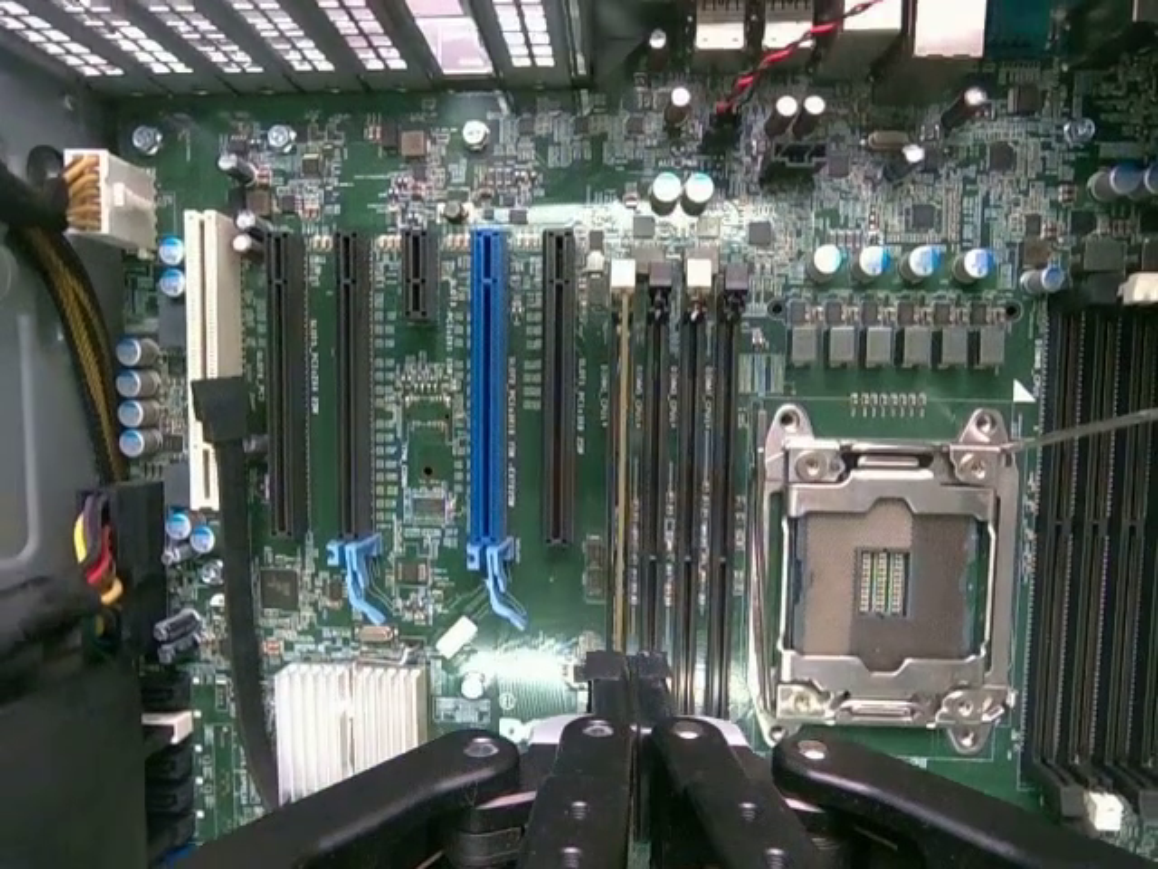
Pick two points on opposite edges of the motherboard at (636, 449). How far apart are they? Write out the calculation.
Actual span: about 27.1 cm
Endpoints: (134, 469), (1033, 434)
Span in the image = sqrt((1033 - 134)^2 + (469 - 434)^2) = 900 px
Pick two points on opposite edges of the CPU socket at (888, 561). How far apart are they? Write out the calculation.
Actual span: about 8.3 cm
Endpoints: (886, 725), (891, 443)
Span in the image = sqrt((891 - 886)^2 + (725 - 443)^2) = 282 px
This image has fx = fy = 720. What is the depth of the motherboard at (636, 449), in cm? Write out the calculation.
Depth = focal length * actual span / span in the image = 720 * 27.1 / 900 = 21.7 cm
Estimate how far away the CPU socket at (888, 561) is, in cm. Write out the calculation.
Depth = focal length * actual span / span in the image = 720 * 8.3 / 282 = 21.2 cm
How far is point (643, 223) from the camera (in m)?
0.206
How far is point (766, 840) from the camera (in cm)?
7.7
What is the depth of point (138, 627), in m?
0.210
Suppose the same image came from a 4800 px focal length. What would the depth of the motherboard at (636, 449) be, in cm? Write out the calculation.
Depth = focal length * actual span / span in the image = 4800 * 27.1 / 900 = 144.5 cm
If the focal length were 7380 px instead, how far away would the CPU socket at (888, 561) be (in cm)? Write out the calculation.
Depth = focal length * actual span / span in the image = 7380 * 8.3 / 282 = 217.2 cm
